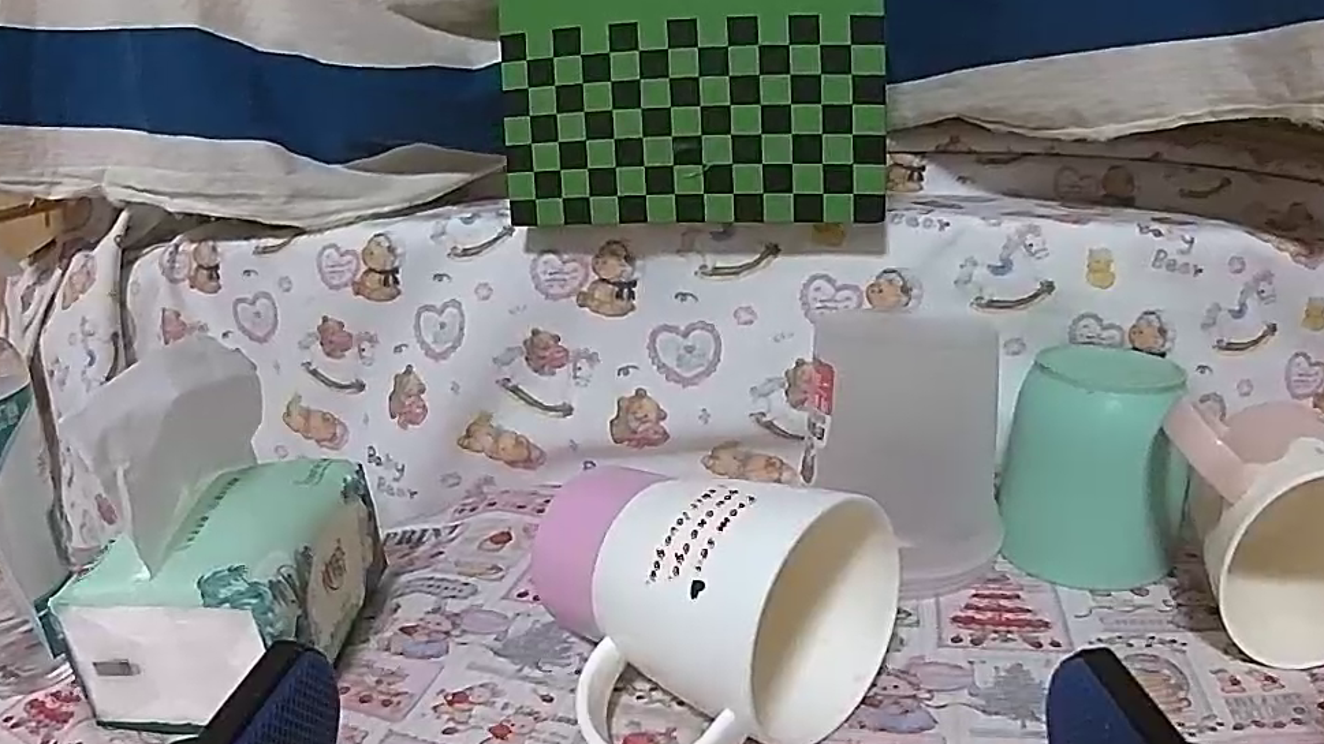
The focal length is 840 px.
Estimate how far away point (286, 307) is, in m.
0.45
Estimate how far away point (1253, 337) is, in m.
0.36
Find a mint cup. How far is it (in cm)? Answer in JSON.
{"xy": [1096, 462], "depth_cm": 31.6}
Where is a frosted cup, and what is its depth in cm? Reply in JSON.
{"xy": [910, 436], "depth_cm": 34.0}
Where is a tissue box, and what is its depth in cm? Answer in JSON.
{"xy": [220, 589], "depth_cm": 23.8}
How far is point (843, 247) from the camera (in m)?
0.38
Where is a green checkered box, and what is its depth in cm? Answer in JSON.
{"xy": [693, 92], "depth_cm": 35.0}
